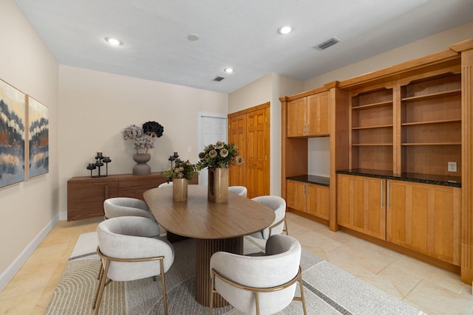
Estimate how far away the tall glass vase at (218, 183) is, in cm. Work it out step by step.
Edges: (218, 167), (218, 203)
True size ≈ 35.2 cm
Size in the image = 203 − 167 = 36 px
Focal length ≈ 200 px
Depth = focal length × true size ÷ size in the image = 200 × 35.2 ÷ 36 = 195.6 cm
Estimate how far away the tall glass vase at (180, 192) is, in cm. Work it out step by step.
Edges: (180, 178), (180, 202)
True size ≈ 24.1 cm
Size in the image = 202 − 178 = 24 px
Depth = focal length × true size ÷ size in the image = 200 × 24.1 ÷ 24 = 200.8 cm
